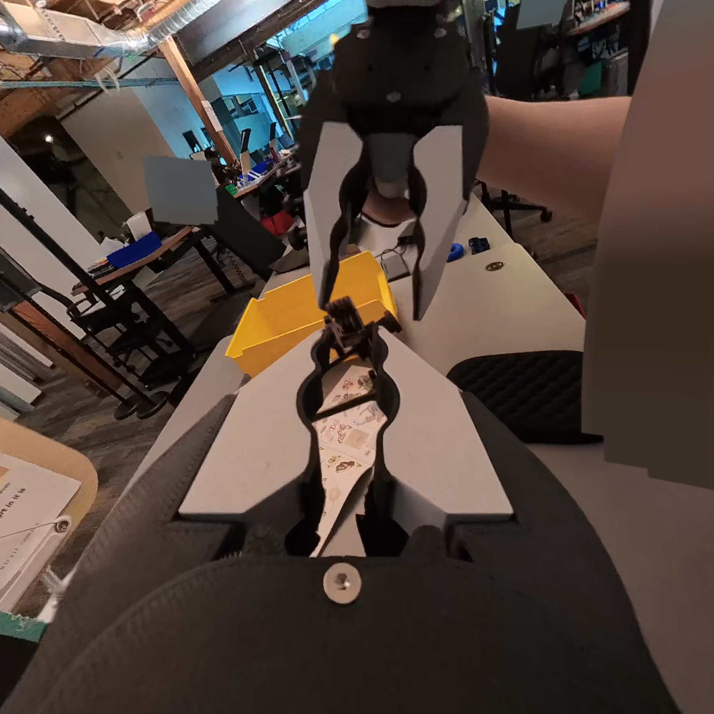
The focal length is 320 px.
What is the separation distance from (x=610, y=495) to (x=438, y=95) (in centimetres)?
33.5

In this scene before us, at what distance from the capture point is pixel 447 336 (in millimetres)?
525

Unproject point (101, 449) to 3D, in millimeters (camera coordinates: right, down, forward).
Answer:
(-1677, 611, 2084)

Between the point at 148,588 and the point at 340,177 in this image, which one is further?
the point at 340,177

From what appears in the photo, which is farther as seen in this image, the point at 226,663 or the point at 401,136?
the point at 401,136

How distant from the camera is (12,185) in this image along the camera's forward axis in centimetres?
409.5

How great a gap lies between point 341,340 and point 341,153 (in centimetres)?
10.5

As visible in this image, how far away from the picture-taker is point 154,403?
2.222 meters

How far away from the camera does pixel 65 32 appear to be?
11.342 ft

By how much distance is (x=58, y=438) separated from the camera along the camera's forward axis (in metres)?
2.461

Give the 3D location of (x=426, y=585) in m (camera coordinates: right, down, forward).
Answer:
(0.011, 0.035, 0.050)

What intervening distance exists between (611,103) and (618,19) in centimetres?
498.0

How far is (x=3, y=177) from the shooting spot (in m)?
4.034

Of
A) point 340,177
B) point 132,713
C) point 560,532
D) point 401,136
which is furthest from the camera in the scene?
point 401,136

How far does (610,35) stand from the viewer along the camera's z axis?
11.010 feet

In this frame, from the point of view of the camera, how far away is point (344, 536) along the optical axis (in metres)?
0.342

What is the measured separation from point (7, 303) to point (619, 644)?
251.6 centimetres

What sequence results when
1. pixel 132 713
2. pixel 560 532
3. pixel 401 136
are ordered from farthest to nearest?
pixel 401 136, pixel 560 532, pixel 132 713

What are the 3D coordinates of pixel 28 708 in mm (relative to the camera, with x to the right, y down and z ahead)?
(-43, 46, 41)

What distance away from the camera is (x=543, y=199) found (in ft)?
0.847

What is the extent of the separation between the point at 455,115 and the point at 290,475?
0.193 meters

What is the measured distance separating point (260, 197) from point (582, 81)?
3920 millimetres
